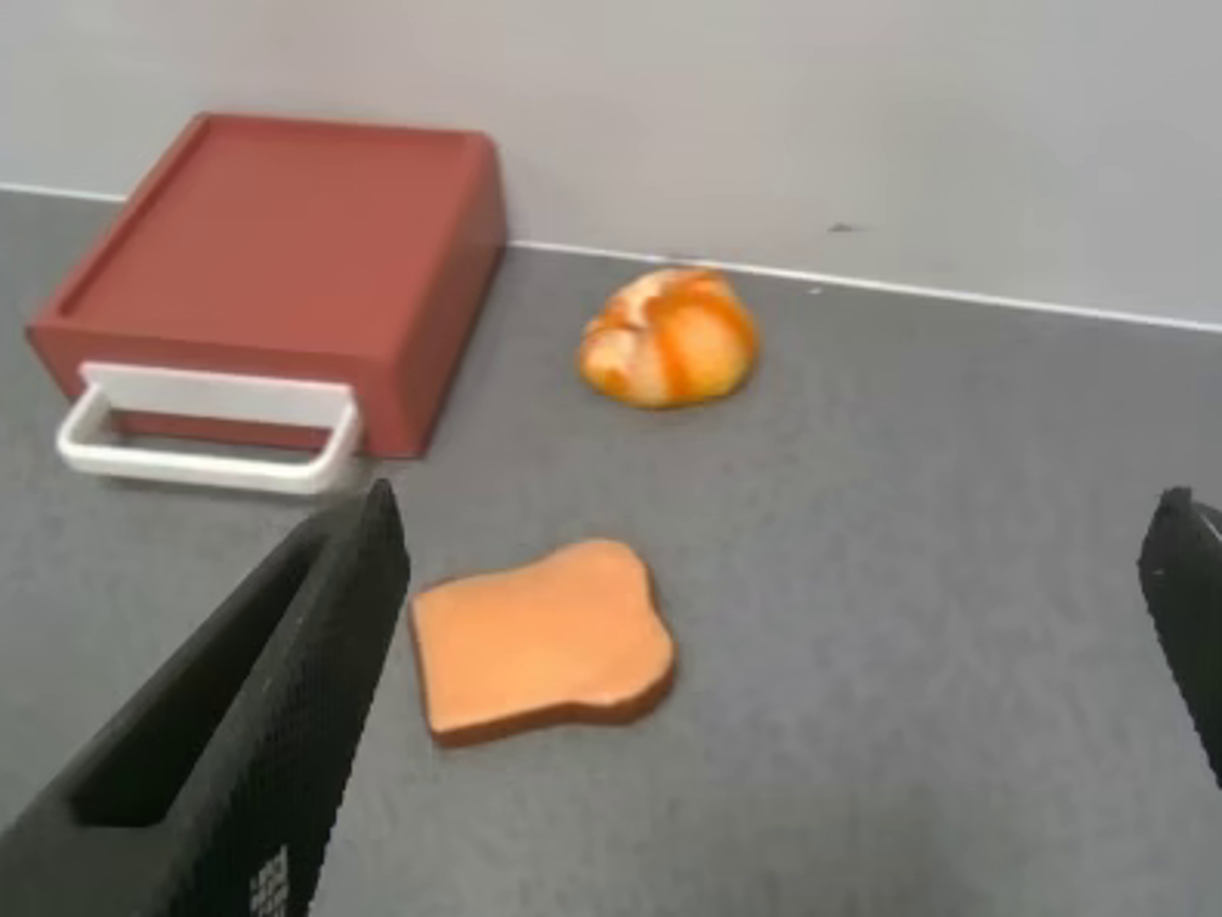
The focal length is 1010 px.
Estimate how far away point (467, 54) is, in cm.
58.9
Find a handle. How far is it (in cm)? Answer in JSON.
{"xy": [124, 387], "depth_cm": 52.6}
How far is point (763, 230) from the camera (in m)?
0.646
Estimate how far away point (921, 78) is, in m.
0.558
